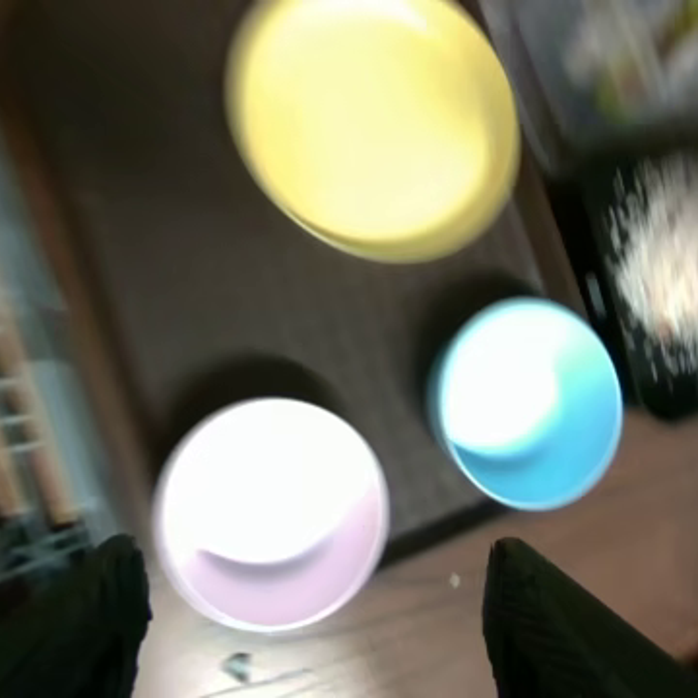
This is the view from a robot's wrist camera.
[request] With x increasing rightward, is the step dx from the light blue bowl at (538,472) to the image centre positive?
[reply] No.
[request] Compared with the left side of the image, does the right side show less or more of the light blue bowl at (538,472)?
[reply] More.
